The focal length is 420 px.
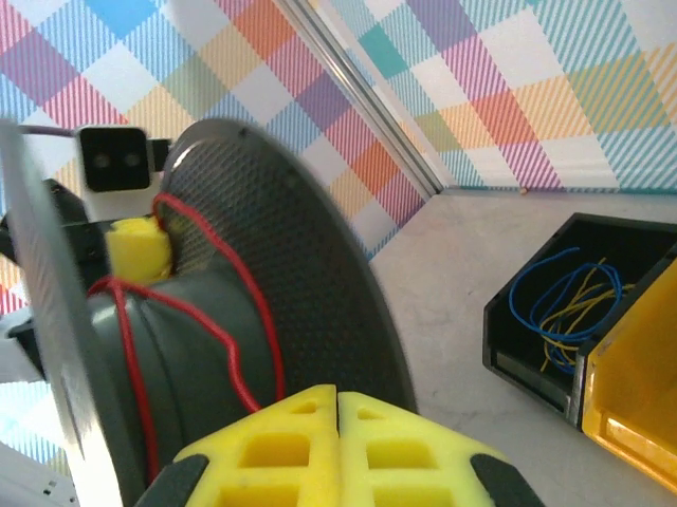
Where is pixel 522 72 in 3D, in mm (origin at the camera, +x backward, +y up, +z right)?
(-527, 234, 241)

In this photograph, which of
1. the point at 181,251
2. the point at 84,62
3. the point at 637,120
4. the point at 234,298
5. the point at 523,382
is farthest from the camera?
the point at 84,62

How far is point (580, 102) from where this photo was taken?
0.495 m

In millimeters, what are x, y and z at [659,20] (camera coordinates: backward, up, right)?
(-372, 211, 293)

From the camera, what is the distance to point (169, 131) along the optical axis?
2.460 ft

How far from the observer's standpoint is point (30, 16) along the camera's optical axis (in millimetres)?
654

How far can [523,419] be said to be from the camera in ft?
1.282

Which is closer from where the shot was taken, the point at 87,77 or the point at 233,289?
the point at 233,289

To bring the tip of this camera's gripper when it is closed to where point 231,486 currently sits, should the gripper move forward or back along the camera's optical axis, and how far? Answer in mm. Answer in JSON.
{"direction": "back", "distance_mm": 35}

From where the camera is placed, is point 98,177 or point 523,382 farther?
point 523,382

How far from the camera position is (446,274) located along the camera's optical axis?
0.648 metres

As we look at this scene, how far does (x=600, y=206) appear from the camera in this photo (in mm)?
530

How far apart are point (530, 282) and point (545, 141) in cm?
27.2

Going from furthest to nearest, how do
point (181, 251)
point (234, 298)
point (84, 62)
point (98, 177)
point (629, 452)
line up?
point (84, 62), point (629, 452), point (98, 177), point (181, 251), point (234, 298)

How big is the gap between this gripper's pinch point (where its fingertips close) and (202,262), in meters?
0.119

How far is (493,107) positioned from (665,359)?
0.424 m

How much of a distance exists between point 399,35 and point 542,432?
589 mm

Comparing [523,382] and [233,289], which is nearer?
[233,289]

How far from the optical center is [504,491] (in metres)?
0.055

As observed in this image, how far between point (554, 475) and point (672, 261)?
194 millimetres

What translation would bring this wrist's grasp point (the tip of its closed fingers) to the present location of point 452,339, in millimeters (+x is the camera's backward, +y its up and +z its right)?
(-441, -74, 151)

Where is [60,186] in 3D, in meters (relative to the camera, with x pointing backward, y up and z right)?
(-0.334, 0.056, -0.221)

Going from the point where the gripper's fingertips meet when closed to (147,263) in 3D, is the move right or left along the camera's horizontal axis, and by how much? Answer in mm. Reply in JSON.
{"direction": "left", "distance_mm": 98}

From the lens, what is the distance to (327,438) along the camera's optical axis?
69mm

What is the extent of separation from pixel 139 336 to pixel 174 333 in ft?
0.038

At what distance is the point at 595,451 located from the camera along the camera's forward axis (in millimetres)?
331

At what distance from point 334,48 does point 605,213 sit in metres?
0.568
